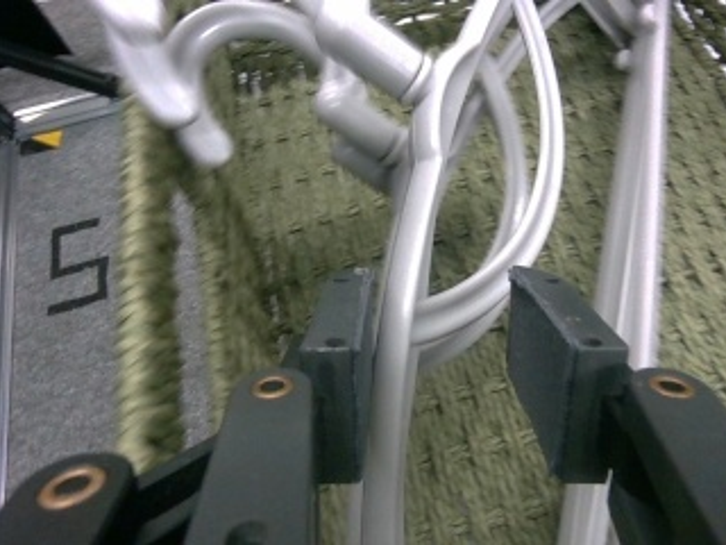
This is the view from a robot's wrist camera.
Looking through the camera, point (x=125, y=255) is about 4.2 in away.
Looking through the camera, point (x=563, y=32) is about 10.5 in away.
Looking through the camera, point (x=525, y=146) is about 9.4 in away.
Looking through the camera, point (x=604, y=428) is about 2.9 in away.
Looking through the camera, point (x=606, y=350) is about 2.8 in away.
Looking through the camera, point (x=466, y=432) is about 7.4 in away.
